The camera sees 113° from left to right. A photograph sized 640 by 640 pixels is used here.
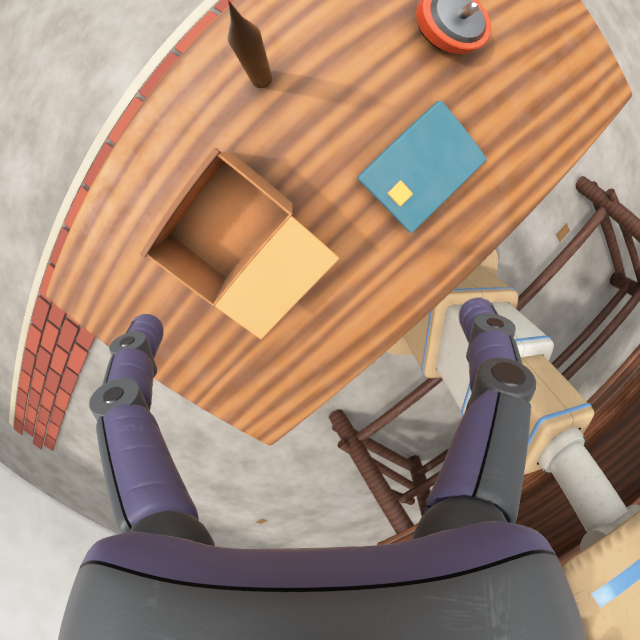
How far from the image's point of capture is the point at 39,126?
35.14 inches

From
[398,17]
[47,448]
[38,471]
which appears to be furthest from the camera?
[38,471]

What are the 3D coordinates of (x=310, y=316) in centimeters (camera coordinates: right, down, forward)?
(-1.6, -0.6, 54.7)

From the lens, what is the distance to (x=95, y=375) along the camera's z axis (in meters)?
1.553

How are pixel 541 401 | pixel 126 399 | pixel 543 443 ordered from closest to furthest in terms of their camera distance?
1. pixel 126 399
2. pixel 543 443
3. pixel 541 401

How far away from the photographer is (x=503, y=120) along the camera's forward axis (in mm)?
400

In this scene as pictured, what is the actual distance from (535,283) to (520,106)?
1132 millimetres

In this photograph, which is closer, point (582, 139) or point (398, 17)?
point (398, 17)

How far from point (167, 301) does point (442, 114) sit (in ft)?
1.733

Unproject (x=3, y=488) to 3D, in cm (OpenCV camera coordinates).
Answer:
(-330.4, 175.9, 187.1)

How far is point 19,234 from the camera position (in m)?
1.114

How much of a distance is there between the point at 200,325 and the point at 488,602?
56.2 centimetres

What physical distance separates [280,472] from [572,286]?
2.235 meters

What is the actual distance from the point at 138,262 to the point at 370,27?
51.6 cm

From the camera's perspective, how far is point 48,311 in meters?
1.323

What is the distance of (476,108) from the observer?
39.2cm

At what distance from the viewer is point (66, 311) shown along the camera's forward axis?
0.497 metres

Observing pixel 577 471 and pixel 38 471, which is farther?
pixel 38 471

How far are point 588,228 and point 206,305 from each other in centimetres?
166.7

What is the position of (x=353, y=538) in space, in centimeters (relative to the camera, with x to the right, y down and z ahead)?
(33.5, 218.5, 271.8)

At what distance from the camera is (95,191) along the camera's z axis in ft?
1.330

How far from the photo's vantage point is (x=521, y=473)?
0.187 feet
